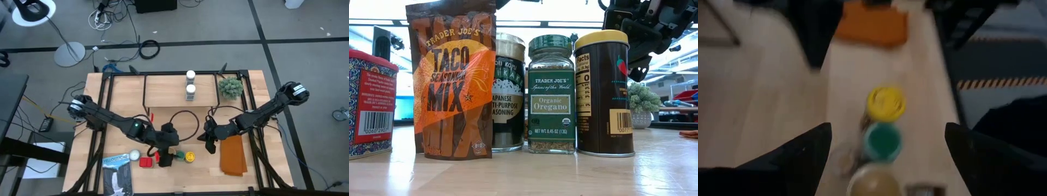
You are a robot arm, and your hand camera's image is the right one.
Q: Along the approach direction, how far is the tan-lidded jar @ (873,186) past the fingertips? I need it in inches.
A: 1.1 inches
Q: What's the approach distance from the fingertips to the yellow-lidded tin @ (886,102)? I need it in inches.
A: 3.6 inches
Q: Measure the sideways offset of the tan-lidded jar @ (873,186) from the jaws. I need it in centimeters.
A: 1.0 centimeters to the left
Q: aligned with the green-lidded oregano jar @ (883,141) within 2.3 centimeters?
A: no
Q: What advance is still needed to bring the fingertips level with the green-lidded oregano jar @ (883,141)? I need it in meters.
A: 0.061 meters
